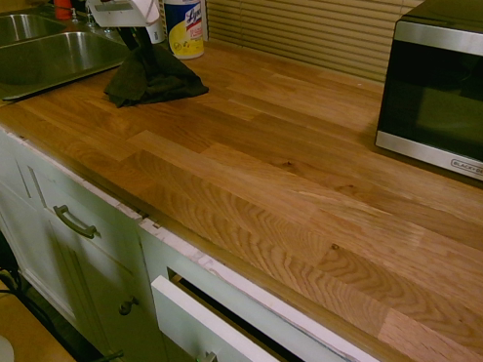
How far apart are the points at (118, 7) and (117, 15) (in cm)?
2.1
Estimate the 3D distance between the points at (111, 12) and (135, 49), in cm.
9.7
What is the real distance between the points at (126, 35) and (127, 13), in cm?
8.2
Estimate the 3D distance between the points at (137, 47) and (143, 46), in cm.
4.6
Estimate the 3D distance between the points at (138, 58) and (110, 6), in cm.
13.0
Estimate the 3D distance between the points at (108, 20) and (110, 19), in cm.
1.0
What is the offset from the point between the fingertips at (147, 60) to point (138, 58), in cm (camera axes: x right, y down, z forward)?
-2.2, -0.6, -0.5
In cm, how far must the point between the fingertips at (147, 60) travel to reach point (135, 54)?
3.2
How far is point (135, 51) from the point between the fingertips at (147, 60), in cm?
3.6
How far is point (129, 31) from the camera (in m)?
0.883
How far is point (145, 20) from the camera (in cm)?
78.4
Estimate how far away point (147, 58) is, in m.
0.888
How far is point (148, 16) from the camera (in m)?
0.785
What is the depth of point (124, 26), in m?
0.871
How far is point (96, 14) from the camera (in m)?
0.882
